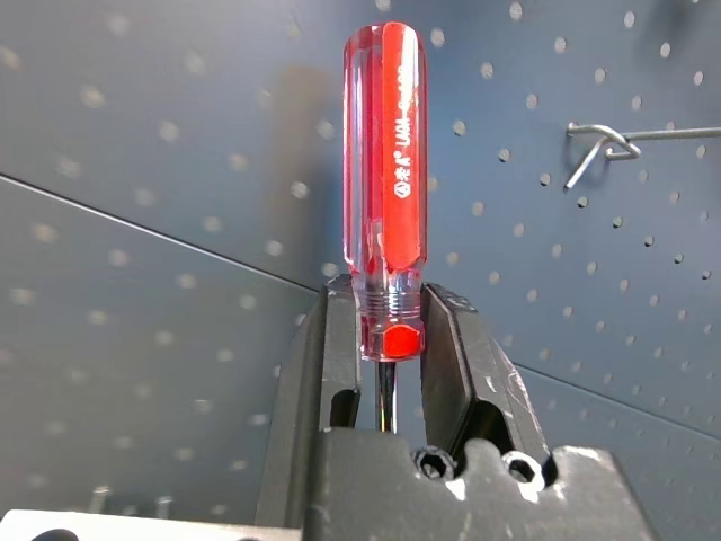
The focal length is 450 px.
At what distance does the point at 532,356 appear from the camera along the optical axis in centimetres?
21.7

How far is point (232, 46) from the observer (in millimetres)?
155

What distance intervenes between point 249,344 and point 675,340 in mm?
228

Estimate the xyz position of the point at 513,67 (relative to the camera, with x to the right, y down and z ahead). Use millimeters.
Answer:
(65, -86, 182)

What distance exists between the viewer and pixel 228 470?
0.19 metres

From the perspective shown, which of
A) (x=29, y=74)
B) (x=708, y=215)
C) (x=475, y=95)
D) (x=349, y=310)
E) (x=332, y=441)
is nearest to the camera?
(x=332, y=441)

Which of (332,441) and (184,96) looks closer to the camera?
(332,441)

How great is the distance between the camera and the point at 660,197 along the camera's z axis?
21.6cm

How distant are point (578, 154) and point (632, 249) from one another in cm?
5.8

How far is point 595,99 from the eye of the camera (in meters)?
0.20

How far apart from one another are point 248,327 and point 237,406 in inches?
1.42

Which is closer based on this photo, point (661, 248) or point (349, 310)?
point (349, 310)

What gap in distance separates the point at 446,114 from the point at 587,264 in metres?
0.10

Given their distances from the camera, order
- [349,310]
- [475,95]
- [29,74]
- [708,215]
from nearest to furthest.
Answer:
[349,310] → [29,74] → [475,95] → [708,215]

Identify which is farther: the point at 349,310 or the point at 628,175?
the point at 628,175

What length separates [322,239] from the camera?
17.8cm

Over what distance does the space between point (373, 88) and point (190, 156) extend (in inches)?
3.19

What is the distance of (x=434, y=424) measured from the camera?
99mm

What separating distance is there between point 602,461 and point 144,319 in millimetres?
156

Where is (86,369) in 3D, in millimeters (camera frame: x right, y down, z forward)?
(-103, 36, 168)

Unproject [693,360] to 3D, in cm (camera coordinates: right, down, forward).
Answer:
(19.2, 4.9, 24.8)

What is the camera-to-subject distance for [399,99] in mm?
110

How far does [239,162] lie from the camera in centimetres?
16.4
